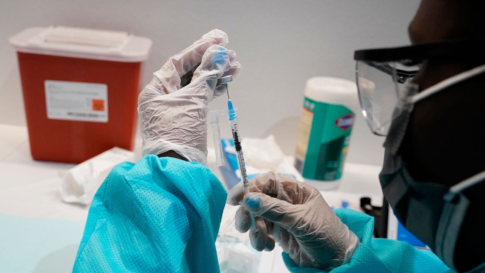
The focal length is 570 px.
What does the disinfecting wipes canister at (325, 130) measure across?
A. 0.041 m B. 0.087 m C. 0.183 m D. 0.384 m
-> B
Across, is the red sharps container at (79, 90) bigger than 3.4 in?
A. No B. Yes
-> B
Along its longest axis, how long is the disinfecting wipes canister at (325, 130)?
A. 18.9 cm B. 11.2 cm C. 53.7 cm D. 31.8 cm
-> A
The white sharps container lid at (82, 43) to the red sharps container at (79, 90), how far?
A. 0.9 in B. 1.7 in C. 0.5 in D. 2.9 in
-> D
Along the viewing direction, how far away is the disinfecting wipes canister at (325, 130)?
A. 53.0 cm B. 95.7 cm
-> B
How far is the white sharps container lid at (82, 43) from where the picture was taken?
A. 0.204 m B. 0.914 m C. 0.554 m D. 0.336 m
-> B
